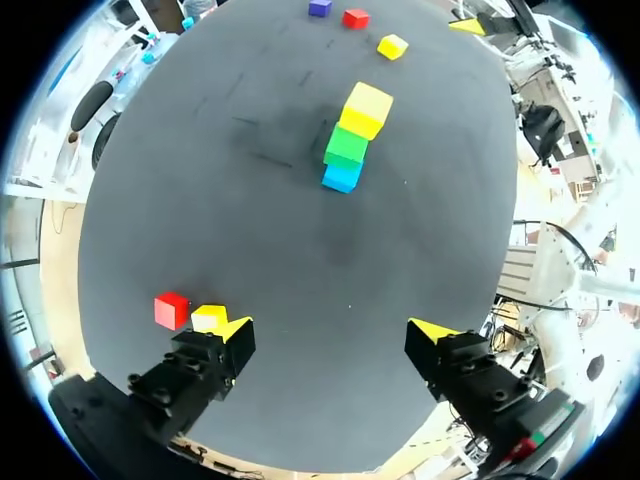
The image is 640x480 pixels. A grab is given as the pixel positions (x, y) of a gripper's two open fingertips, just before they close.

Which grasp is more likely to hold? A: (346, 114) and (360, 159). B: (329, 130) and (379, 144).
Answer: B

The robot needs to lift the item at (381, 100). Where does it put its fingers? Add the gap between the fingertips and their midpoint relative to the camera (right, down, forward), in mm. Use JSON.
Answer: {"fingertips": [[322, 127], [383, 148]], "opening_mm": 53, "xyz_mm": [20, -87, 154]}

